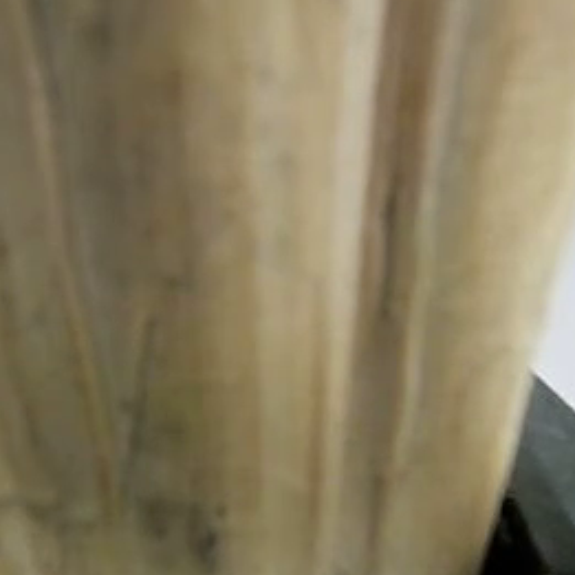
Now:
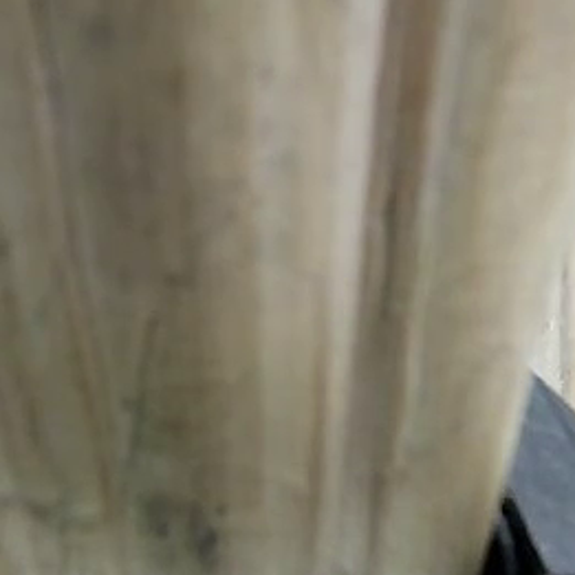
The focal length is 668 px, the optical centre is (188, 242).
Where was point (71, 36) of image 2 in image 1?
moved
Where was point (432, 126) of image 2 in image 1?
moved
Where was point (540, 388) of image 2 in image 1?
on the gripper
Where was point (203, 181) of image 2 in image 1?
moved
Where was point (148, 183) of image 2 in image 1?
moved
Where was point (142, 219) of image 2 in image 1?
moved
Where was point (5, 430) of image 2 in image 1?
moved
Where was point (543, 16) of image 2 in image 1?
moved
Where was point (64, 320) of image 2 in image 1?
moved
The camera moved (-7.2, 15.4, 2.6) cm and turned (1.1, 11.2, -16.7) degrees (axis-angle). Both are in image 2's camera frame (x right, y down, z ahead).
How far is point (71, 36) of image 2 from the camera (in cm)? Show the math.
Same point in image 1: it moved, so can't triangulate
Depth by eye ~ 4.3 cm
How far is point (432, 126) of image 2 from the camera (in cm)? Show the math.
Same point in image 1: it moved, so can't triangulate
Depth by eye ~ 4.6 cm
